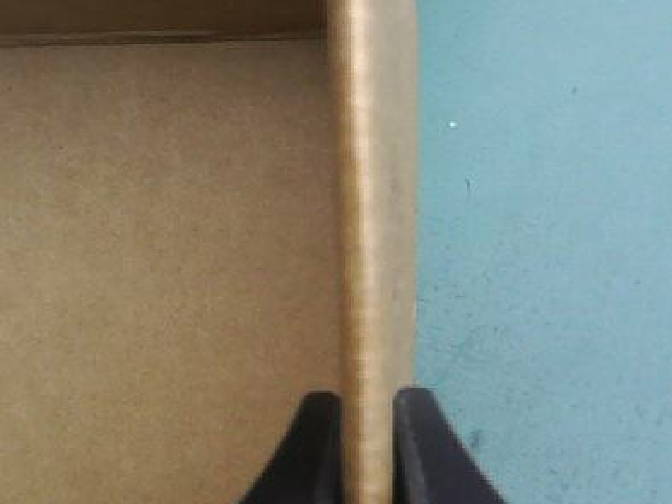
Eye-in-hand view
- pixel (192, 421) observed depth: 8 in
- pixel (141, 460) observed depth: 8 in
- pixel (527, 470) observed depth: 16 in
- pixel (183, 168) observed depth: 7 in
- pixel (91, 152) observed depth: 8 in
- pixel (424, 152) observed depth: 19 in
